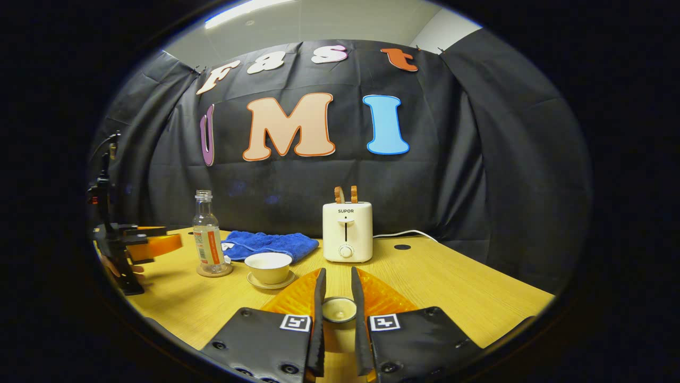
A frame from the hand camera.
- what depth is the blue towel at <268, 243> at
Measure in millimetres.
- Roughly 470 mm.
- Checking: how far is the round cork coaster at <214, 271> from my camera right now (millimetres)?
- Roughly 258 mm.
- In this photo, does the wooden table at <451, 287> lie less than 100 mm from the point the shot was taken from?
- Nope.
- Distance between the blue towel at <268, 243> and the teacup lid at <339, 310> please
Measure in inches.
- Roughly 17.4 in.
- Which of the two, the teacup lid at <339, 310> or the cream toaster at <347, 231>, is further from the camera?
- The cream toaster.
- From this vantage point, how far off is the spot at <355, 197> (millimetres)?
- Roughly 495 mm.
